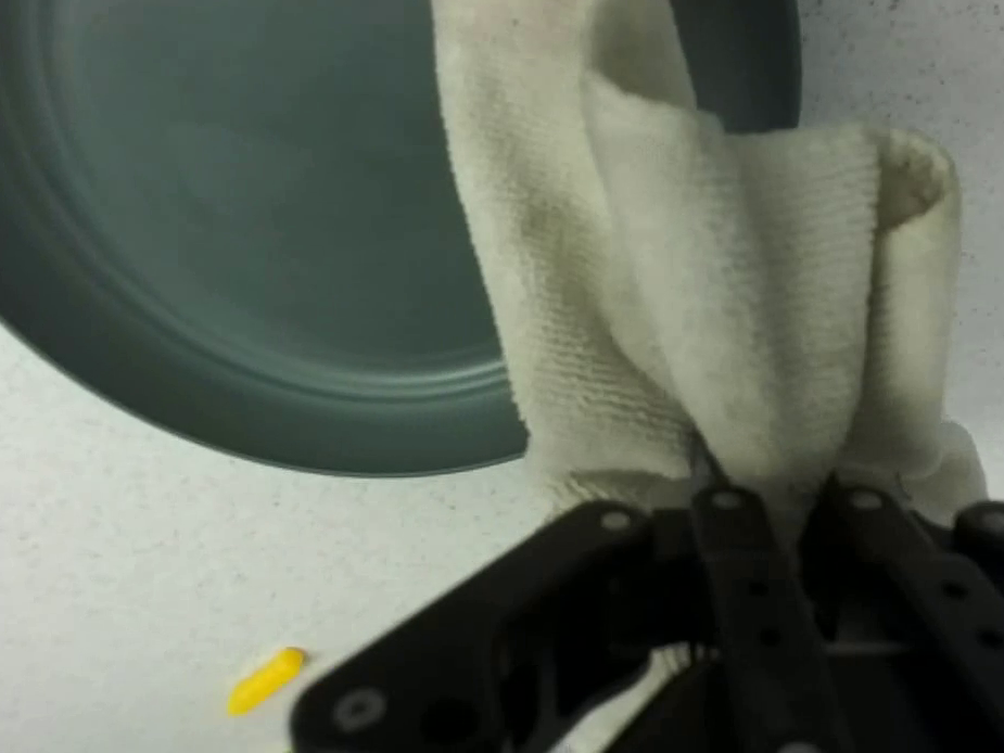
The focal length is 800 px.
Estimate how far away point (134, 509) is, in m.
0.35
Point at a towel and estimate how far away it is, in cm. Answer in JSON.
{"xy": [717, 266], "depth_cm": 13.6}
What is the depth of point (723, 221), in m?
0.14
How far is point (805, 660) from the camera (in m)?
0.09
